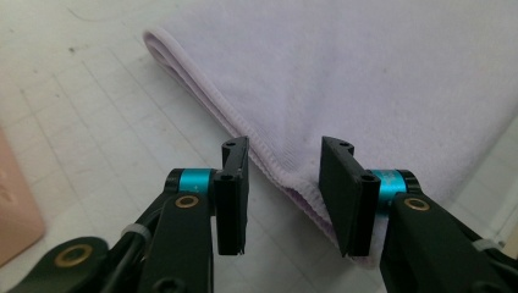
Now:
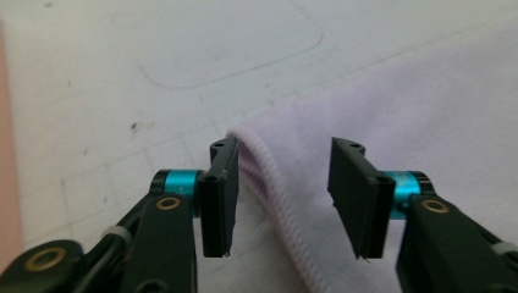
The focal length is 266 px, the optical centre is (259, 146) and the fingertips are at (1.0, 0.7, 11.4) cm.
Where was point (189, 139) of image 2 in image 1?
[118, 50]
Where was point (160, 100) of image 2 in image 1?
[90, 30]
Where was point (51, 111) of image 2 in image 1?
[1, 50]
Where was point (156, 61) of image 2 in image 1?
[83, 4]
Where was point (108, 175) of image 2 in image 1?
[57, 82]
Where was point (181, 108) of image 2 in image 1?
[108, 32]
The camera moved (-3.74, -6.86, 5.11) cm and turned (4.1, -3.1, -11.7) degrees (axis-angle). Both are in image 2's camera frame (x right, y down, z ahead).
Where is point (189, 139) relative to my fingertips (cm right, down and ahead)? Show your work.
In image 1: (118, 50)
Lens distortion: small
Without the rotation = (118, 50) rotated by (-4.1, 3.1, 11.7) degrees = (158, 49)
Disparity in y = 49 − 139 = -90 px
Pixels from centre = 49 − 146 = -97 px
Depth = (focal length × move down − pixels from centre × move ahead) ÷ disparity = (266 × (-6.86) − (-97) × 5.11) ÷ (-90) = (-1824.76 − (-495.67)) ÷ (-90) = -1329.09 ÷ (-90) = 14.8 cm
Right of the camera = (x − centre x) × depth ÷ focal length = (189 − 259) × 14.8 ÷ 266 = -3.9 cm
Down from the camera = (y − centre y) × depth ÷ focal length = (139 − 146) × 14.8 ÷ 266 = -0.4 cm
From the fingertips = (right, down, depth) − fingertips = (-3.9, -0.4, 14.8) − (1.0, 0.7, 11.4) = (-4.9, -1.1, 3.4) cm
Is that point where the fingertips would close? no
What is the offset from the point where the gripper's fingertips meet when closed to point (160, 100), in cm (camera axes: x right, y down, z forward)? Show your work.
In image 1: (90, 30)
Lens distortion: small
Without the rotation = (90, 30) rotated by (-4.1, 3.1, 11.7) degrees = (137, 27)
Disparity in y = 27 − 100 = -73 px
Pixels from centre = 27 − 146 = -119 px
Depth = (focal length × move down − pixels from centre × move ahead) ÷ disparity = (266 × (-6.86) − (-119) × 5.11) ÷ (-73) = (-1824.76 − (-608.09)) ÷ (-73) = -1216.67 ÷ (-73) = 16.7 cm
Right of the camera = (x − centre x) × depth ÷ focal length = (160 − 259) × 16.7 ÷ 266 = -6.2 cm
Down from the camera = (y − centre y) × depth ÷ focal length = (100 − 146) × 16.7 ÷ 266 = -2.9 cm
From the fingertips = (right, down, depth) − fingertips = (-6.2, -2.9, 16.7) − (1.0, 0.7, 11.4) = (-7.2, -3.6, 5.3) cm
Is that point where the fingertips would close? no
